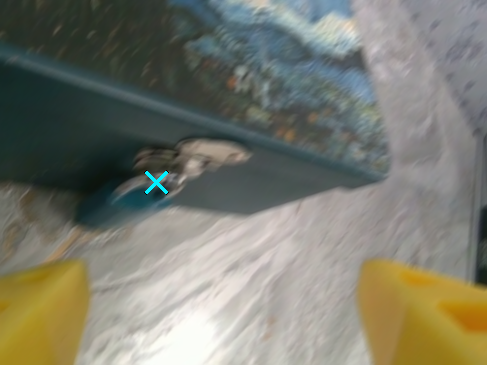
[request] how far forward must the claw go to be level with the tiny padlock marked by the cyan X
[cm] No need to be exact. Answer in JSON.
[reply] {"estimate_cm": 3}
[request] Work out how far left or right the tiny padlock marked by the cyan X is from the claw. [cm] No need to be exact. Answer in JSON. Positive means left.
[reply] {"left_cm": 2}
